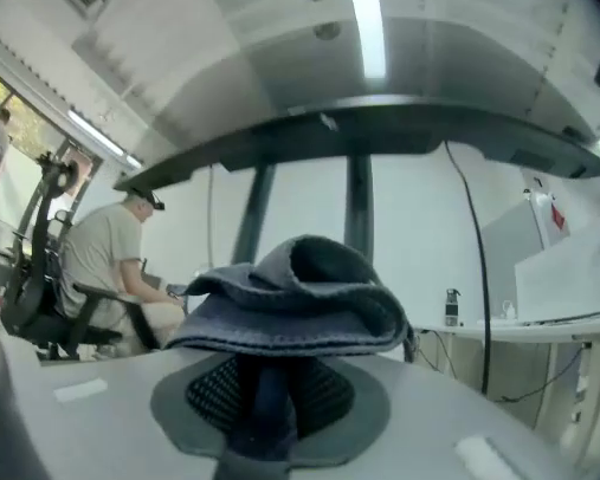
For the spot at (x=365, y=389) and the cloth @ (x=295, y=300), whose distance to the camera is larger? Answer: the cloth @ (x=295, y=300)
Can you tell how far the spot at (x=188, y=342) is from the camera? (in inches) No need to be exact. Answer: about 3 in
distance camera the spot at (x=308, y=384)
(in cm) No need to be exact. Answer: about 8 cm
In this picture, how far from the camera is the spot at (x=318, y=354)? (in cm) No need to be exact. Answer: about 7 cm
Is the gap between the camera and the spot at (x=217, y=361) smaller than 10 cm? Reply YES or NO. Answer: YES
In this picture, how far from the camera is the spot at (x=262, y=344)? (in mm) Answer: about 72 mm
